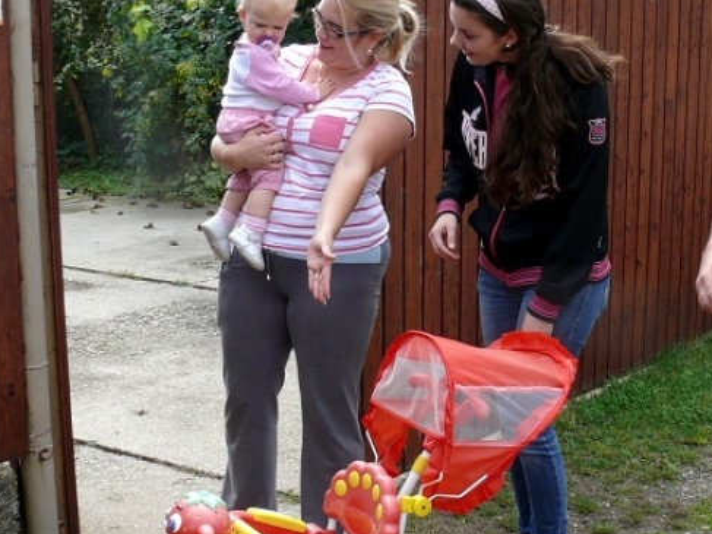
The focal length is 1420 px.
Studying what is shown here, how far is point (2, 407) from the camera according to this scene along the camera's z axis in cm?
391

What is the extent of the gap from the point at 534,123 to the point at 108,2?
975cm

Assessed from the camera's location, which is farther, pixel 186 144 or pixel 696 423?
pixel 186 144

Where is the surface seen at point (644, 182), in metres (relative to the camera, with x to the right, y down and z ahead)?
(1.40, -0.41, 6.83)

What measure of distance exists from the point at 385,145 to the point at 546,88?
486 millimetres

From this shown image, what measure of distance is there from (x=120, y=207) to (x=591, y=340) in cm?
608

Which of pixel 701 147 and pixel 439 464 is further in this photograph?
pixel 701 147

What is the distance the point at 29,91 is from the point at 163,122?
7.91 metres

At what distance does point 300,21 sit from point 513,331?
18.4ft

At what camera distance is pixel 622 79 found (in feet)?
21.3

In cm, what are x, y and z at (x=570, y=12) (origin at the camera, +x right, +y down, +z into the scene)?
(92, -109, 604)

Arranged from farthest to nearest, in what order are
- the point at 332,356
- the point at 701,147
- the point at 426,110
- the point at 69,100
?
the point at 69,100, the point at 701,147, the point at 426,110, the point at 332,356

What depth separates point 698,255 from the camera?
24.8 feet

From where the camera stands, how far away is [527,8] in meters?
3.98

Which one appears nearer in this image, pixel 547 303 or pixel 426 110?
pixel 547 303

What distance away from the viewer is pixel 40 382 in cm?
396

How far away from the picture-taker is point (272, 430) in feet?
14.3

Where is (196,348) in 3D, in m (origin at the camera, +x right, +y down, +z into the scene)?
(-0.79, 0.41, 7.19)

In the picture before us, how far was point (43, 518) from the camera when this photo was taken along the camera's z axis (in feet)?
13.1

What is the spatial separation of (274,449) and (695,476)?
75.5 inches

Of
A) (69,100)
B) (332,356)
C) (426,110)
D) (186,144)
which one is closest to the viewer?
(332,356)

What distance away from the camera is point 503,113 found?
4106 millimetres

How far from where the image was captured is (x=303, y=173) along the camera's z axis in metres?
4.08
